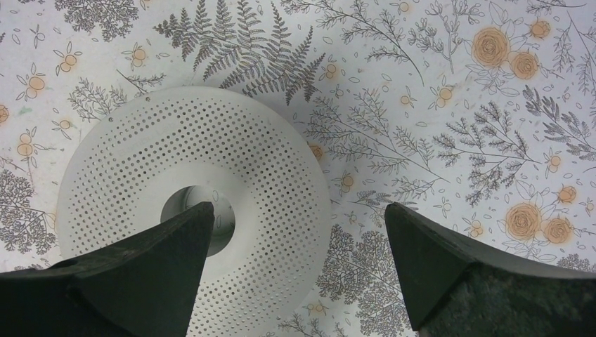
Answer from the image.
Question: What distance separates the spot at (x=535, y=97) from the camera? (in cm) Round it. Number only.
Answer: 31

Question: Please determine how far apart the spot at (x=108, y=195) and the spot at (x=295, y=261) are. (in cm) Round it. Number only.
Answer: 15

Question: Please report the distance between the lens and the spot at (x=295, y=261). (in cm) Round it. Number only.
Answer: 23

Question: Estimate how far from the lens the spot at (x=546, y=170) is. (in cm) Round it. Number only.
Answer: 31

